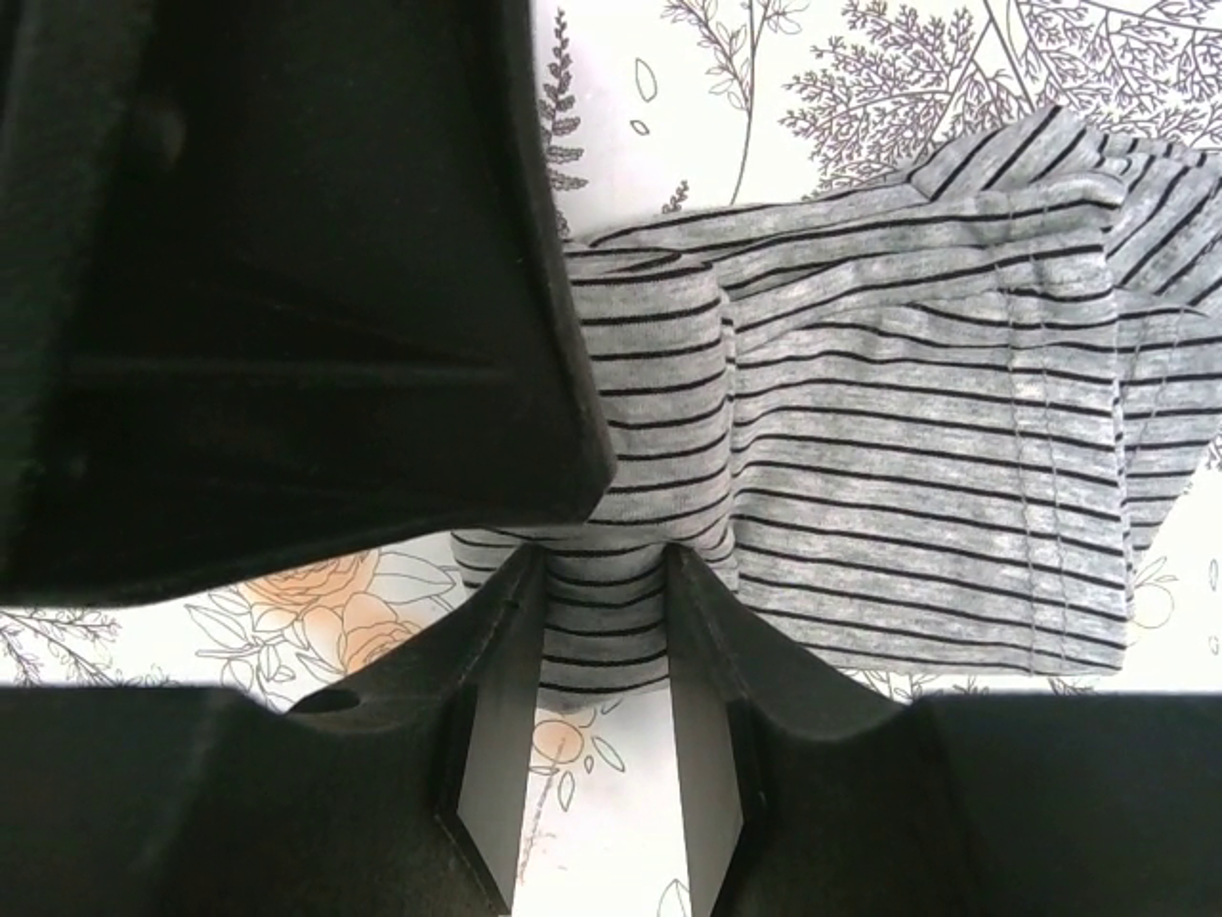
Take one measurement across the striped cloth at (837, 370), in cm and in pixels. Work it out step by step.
True size: about 9.7 cm
Edge pixels: (826, 197), (858, 668)
Size in pixels = sqrt((858 - 826)^2 + (668 - 197)^2) = 472 px
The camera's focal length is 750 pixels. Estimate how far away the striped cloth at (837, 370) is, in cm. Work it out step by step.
Depth = focal length * true size / size in pixels = 750 * 9.7 / 472 = 15.4 cm
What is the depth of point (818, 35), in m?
0.149
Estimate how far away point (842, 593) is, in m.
0.151
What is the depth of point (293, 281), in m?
0.069
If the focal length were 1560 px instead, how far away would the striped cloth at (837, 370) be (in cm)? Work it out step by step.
Depth = focal length * true size / size in pixels = 1560 * 9.7 / 472 = 32.1 cm
